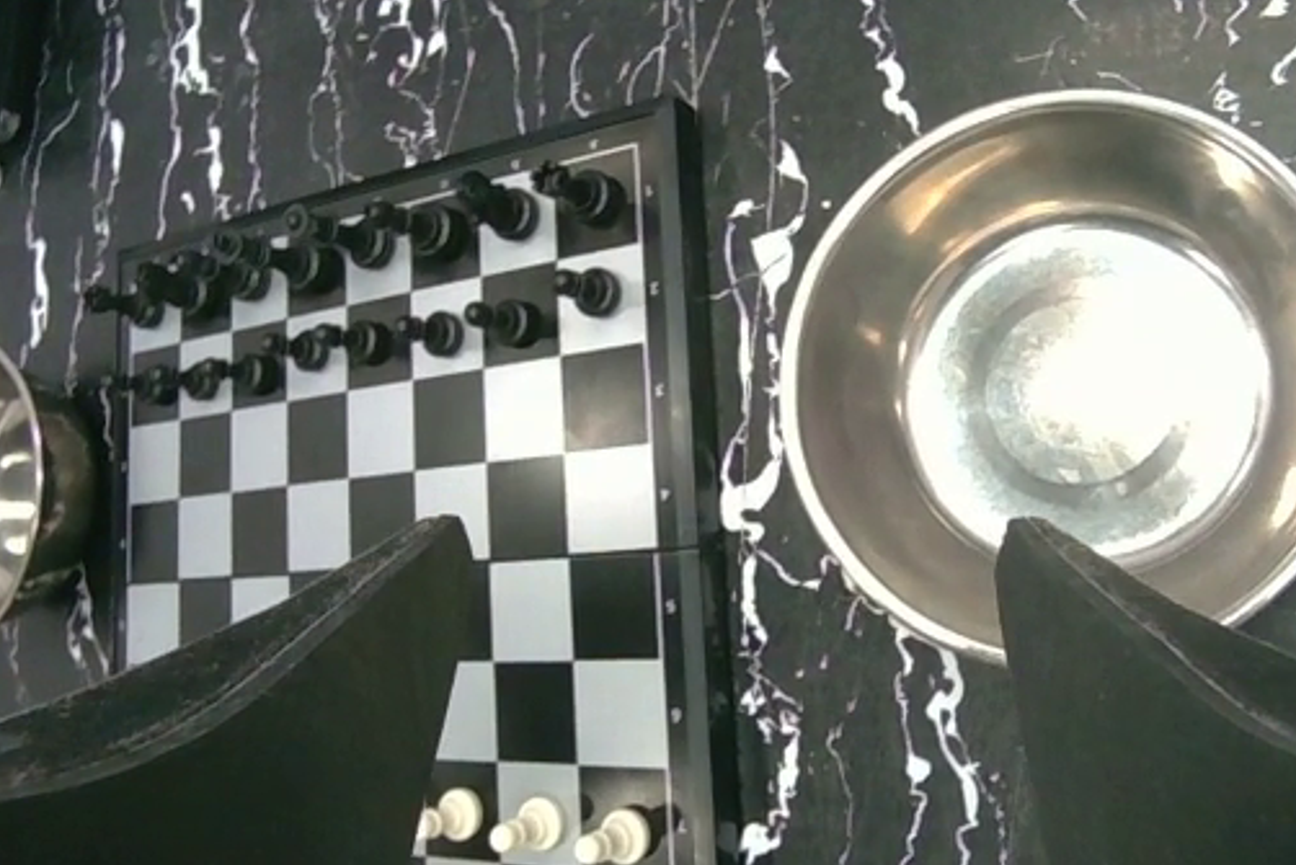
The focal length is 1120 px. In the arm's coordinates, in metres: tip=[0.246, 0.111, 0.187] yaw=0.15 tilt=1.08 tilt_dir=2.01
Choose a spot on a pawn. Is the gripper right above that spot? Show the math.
Pawn: pixel (592, 287)
Where the gripper would land: (1045, 557)
Gap right in the image ≈ -0.130 m
Gap up in the image ≈ 0.083 m
Image right, in the arm's axes = (cos(yaw), sin(yaw)) = (cos(0.15), sin(0.15)) = (0.989, 0.149)
Image up, in the arm's axes = (-sin(yaw), cos(yaw)) = (-0.149, 0.989)
Move = gap right × image right + gap up × image up = -0.130 × (0.989, 0.149) + 0.083 × (-0.149, 0.989) = (-0.141, 0.063) m
New position = tip + move = (0.246, 0.111) + (-0.141, 0.063) = (0.105, 0.174) m
Length of the move = √((-0.141)² + 0.063²) = 0.154 m
Lined up (within 0.02 m)? 0.154 ≥ 0.02, so no
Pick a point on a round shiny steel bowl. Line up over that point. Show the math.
Round shiny steel bowl: pixel (1080, 357)
Where the gripper would land: (1045, 557)
Gap right in the image ≈ 0.012 m
Gap up in the image ≈ 0.053 m
Image right, in the arm's axes = (cos(yaw), sin(yaw)) = (cos(0.15), sin(0.15)) = (0.989, 0.149)
Image up, in the arm's axes = (-sin(yaw), cos(yaw)) = (-0.149, 0.989)
Move = gap right × image right + gap up × image up = 0.012 × (0.989, 0.149) + 0.053 × (-0.149, 0.989) = (0.004, 0.054) m
New position = tip + move = (0.246, 0.111) + (0.004, 0.054) = (0.250, 0.165) m
Length of the move = √(0.004² + 0.054²) = 0.054 m
Lined up already (within 0.02 m)? 0.054 ≥ 0.02, so no
